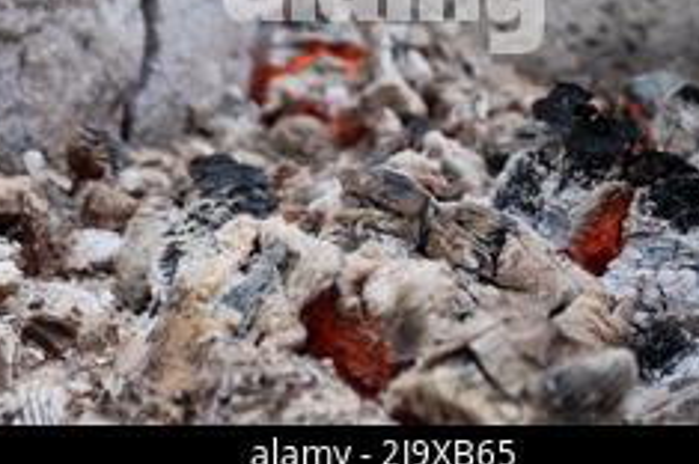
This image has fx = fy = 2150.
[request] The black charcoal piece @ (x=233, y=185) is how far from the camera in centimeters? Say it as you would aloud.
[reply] Fifty centimetres.
